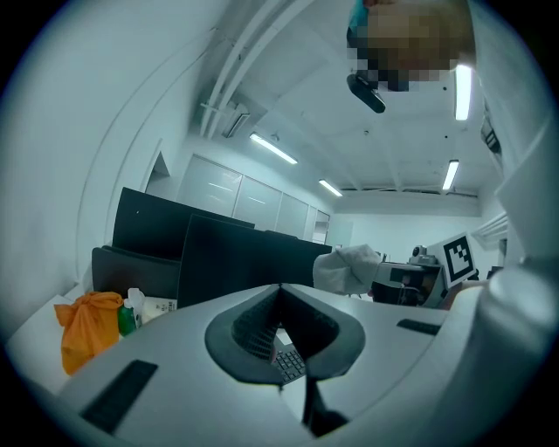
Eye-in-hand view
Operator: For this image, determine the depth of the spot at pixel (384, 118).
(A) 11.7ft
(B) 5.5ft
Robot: B
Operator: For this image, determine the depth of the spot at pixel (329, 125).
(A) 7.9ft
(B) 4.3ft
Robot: A
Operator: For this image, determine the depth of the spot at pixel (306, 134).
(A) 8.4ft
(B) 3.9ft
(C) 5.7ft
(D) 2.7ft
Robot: A
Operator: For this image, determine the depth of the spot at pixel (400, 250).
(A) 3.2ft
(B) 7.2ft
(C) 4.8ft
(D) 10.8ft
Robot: D
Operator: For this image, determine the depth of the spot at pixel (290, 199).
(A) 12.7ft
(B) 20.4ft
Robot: A
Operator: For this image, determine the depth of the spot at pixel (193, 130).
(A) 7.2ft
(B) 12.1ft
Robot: A
